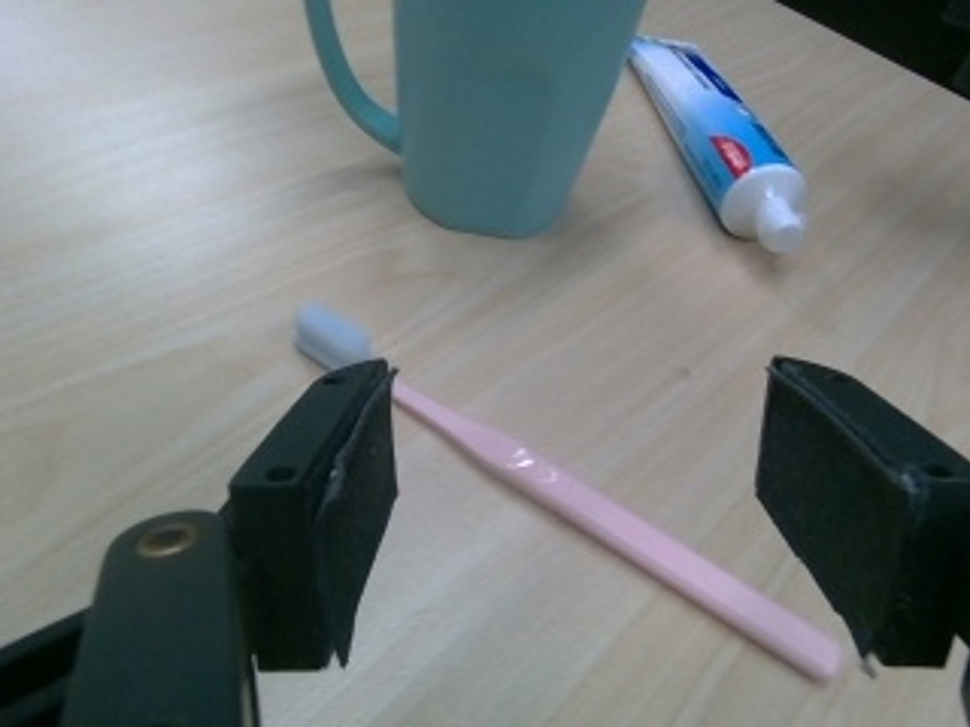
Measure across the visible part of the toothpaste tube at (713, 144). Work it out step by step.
True size ≈ 3.8 cm
Edge pixels: (686, 163), (756, 116)
Size in the image = √((756 - 686)² + (163 - 116)²) = 84 px
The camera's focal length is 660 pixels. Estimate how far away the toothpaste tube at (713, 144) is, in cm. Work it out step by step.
Distance from the camera = focal length × true size / size in the image = 660 × 3.8 / 84 = 29.9 cm
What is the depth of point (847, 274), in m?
0.301
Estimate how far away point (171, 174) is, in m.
0.258
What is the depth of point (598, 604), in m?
0.178
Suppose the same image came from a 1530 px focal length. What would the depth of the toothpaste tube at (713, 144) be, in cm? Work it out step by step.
Distance from the camera = focal length × true size / size in the image = 1530 × 3.8 / 84 = 69.2 cm
